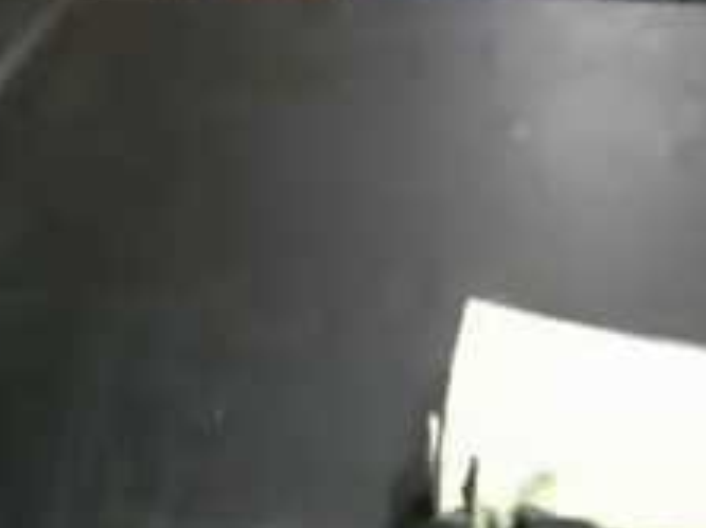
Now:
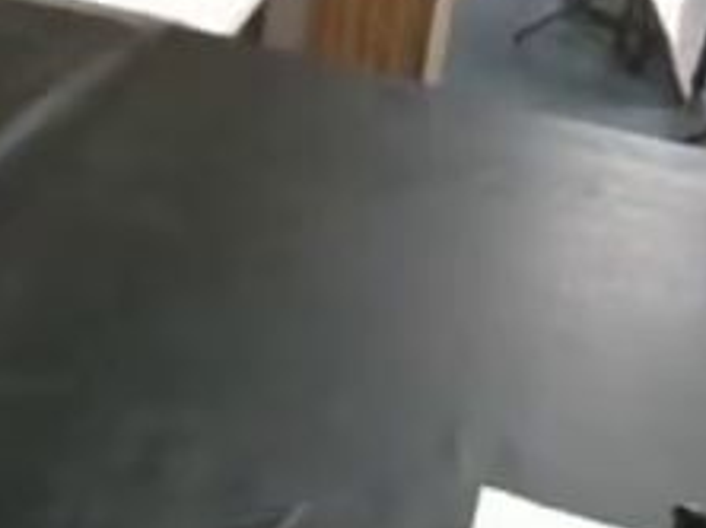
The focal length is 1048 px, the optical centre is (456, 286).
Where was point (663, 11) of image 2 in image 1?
out of view
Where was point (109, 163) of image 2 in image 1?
[66, 108]
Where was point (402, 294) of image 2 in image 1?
[330, 172]
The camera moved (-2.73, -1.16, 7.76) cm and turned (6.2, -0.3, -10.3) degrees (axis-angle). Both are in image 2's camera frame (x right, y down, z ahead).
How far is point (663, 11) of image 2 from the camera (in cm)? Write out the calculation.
In image 1: out of view, so can't triangulate
Estimated depth ~ 308.6 cm
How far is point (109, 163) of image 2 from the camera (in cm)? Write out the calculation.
In image 1: (66, 108)
Lens distortion: small
With the camera's turn undone = (66, 108) rotated by (-6.2, 0.3, 10.3) degrees = (106, 158)
Shift in y = 158 - 163 = -5 px, too small to triangulate
Estimated depth ~ 41.6 cm
